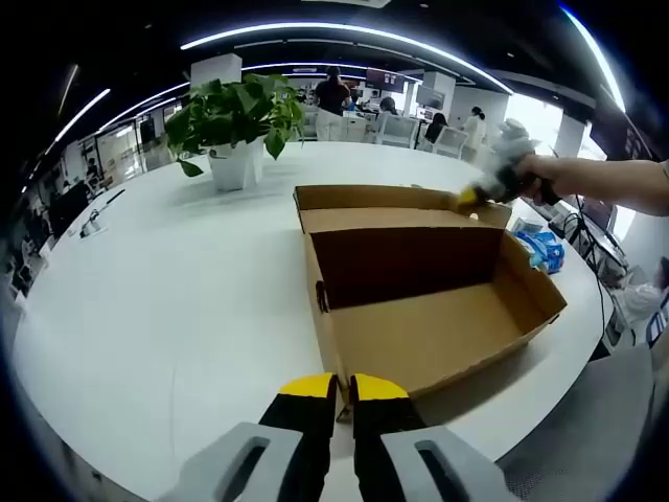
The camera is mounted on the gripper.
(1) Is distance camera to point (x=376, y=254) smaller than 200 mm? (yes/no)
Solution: No
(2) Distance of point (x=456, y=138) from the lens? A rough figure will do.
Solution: Approximately 2341 mm
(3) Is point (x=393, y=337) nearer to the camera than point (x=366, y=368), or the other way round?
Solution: Point (x=366, y=368)
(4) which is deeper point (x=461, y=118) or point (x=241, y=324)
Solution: Point (x=461, y=118)
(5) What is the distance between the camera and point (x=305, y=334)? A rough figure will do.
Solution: Approximately 228 mm
